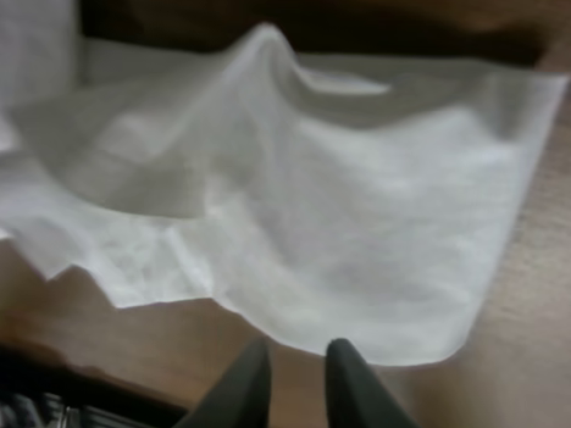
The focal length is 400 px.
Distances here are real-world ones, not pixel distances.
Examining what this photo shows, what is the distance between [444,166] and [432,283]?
0.051 metres

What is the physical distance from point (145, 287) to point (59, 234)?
0.160 feet

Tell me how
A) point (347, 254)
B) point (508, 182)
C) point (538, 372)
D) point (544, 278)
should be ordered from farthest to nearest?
1. point (538, 372)
2. point (544, 278)
3. point (347, 254)
4. point (508, 182)

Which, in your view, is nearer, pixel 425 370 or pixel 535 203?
pixel 535 203

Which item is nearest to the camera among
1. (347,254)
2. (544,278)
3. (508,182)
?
(508,182)

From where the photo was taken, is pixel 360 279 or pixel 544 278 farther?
pixel 544 278

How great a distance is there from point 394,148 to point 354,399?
0.093 metres

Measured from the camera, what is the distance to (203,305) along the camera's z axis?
0.881 ft

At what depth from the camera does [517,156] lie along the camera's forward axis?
136mm

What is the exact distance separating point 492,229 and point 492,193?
16 mm

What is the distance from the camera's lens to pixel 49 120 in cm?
14.6

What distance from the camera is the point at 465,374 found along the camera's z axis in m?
0.246

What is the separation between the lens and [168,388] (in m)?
0.344

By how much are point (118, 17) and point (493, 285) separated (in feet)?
0.724

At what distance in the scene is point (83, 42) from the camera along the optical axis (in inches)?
7.12

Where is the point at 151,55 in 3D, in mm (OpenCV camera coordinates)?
(-58, -69, 174)

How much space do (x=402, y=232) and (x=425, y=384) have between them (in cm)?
15.7

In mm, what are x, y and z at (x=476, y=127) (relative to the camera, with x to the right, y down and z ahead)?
(65, -29, 131)

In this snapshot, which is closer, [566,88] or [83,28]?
[566,88]

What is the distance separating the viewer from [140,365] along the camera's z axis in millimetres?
333

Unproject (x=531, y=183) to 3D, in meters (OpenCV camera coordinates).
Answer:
(0.107, -0.013, 0.168)

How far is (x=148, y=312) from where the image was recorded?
0.289 meters

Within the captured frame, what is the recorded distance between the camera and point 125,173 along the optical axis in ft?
0.482
